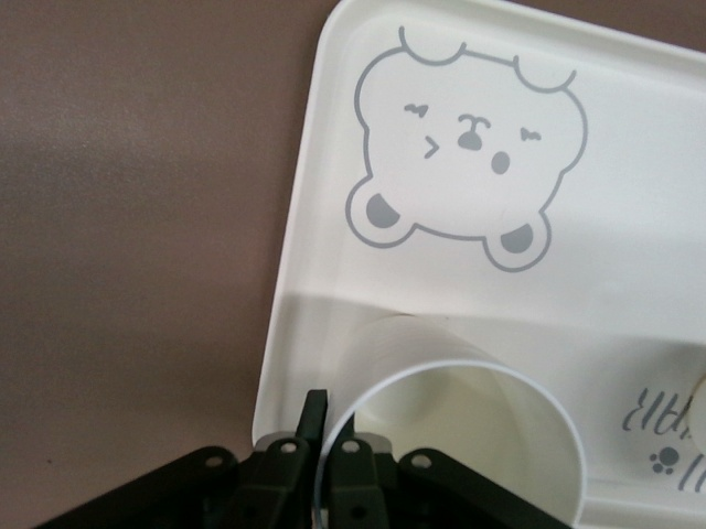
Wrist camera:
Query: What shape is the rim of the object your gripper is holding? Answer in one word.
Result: Round
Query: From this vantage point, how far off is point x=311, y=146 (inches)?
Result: Around 6.9 inches
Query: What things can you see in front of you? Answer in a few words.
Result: A white tray, a white cup, a brown surface and black gripper fingers.
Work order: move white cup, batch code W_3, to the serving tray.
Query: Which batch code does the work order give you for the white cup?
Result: The work order gives the batch code W_3 for the white cup.
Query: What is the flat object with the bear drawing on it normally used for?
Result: It is a tray, normally used for carrying or holding food, drinks and other small items.
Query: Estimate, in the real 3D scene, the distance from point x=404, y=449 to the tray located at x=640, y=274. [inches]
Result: Around 5.4 inches
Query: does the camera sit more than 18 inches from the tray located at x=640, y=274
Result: Nope
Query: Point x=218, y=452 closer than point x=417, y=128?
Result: Yep
